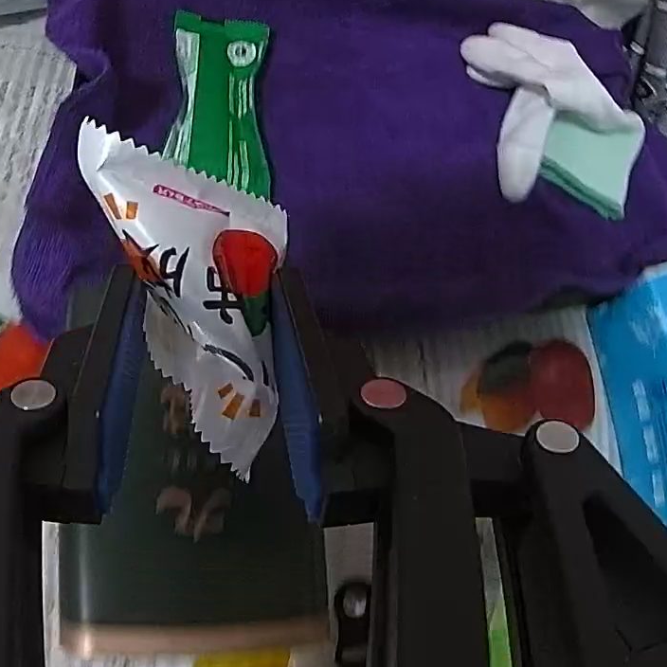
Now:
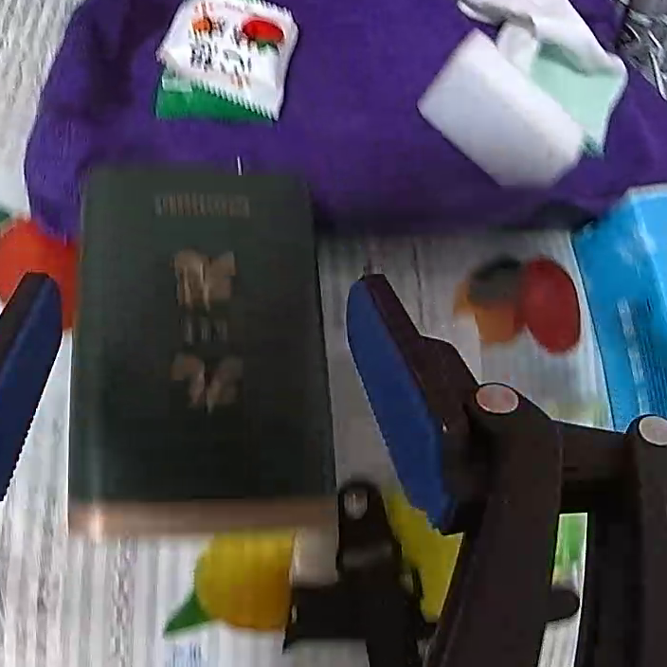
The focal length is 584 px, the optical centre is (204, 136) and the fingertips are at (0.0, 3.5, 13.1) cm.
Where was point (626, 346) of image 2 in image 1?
[642, 428]
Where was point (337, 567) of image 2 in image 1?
[336, 662]
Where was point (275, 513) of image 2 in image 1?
[265, 634]
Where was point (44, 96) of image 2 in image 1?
[32, 195]
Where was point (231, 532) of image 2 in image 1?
[222, 653]
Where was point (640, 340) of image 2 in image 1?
[656, 422]
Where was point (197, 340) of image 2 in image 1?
[184, 470]
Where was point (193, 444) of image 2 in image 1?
[180, 569]
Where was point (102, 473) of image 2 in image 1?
[91, 597]
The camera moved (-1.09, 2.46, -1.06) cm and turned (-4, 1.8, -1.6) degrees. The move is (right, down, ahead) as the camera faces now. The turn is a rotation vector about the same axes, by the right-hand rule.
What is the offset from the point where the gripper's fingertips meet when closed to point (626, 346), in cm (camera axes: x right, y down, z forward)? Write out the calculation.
Match in image 1: (642, 428)
Lens distortion: too large to triangulate
Depth ≈ 21.8 cm
Right of the camera ≈ 20.8 cm
Down from the camera ≈ 10.3 cm
Offset = (right, down, depth) - fingertips = (20.8, 10.3, 21.8) - (0.0, 3.5, 13.1) = (20.8, 6.8, 8.7) cm
Between the fingers? no
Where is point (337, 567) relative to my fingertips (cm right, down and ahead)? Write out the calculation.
Match in image 1: (336, 662)
Lens distortion: too large to triangulate
Depth ≈ 17.4 cm
Right of the camera ≈ 5.1 cm
Down from the camera ≈ 16.5 cm
Offset = (right, down, depth) - fingertips = (5.1, 16.5, 17.4) - (0.0, 3.5, 13.1) = (5.1, 13.0, 4.3) cm
Between the fingers? no
